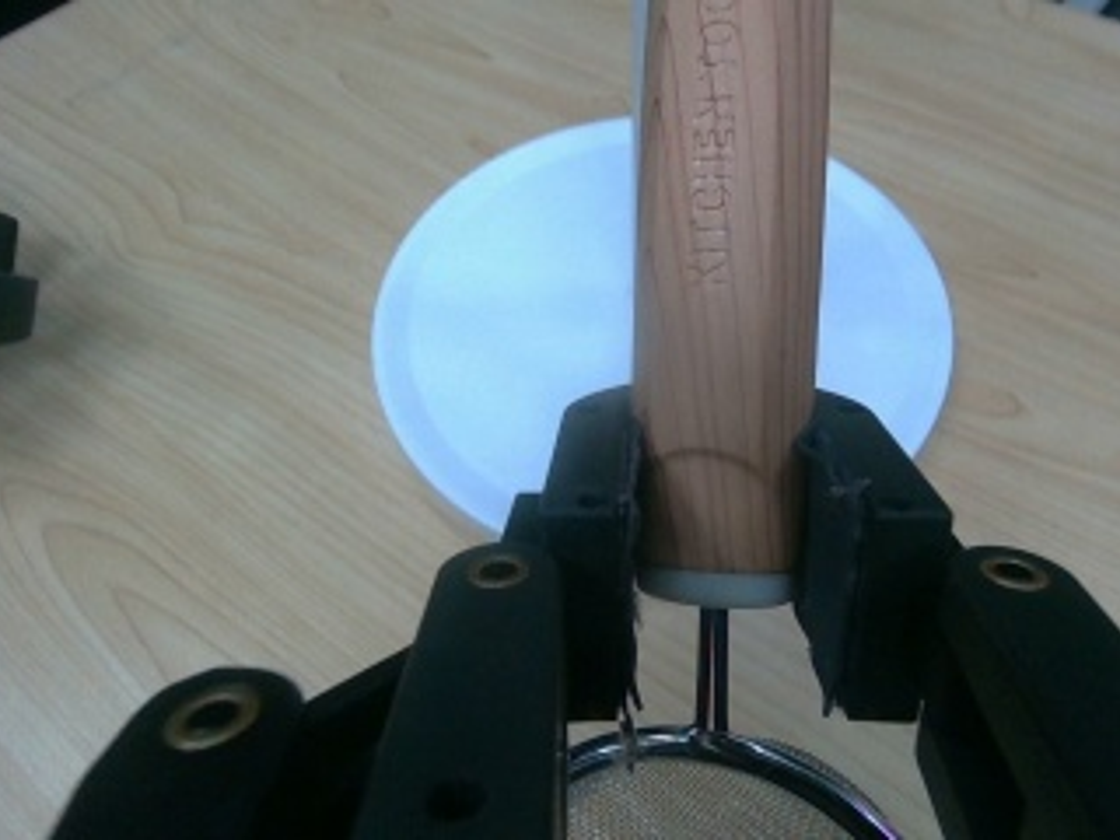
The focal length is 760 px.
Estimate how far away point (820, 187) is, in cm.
9.3
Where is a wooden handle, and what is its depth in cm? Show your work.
Pixel: (733, 264)
Opposite edges: (636, 300), (818, 306)
Apparent size = √((818 - 636)² + (306 - 300)²) = 182 px
Real size ≈ 2.2 cm
Depth = focal length × real size / apparent size = 760 × 2.2 / 182 = 9.2 cm
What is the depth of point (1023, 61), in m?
0.365
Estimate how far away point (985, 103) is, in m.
0.350
